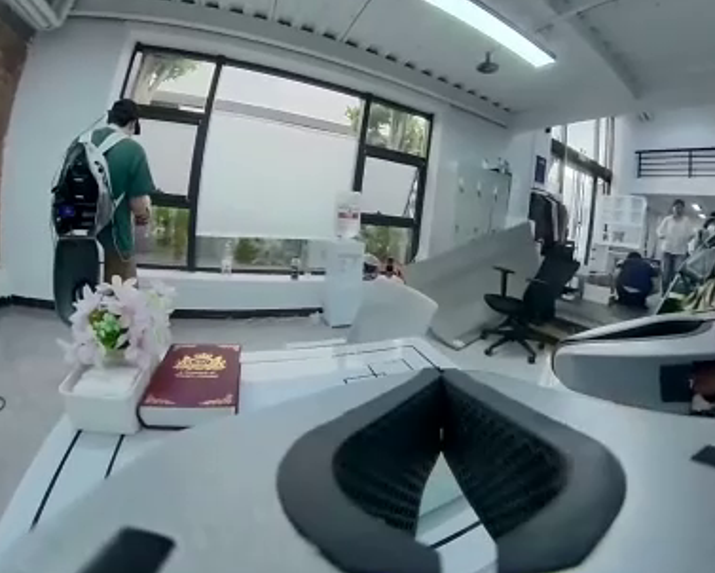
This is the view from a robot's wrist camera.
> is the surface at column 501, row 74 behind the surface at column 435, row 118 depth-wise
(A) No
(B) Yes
A
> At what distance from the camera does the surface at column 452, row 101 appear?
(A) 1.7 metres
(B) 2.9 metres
B
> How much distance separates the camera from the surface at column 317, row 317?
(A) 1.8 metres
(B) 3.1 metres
B
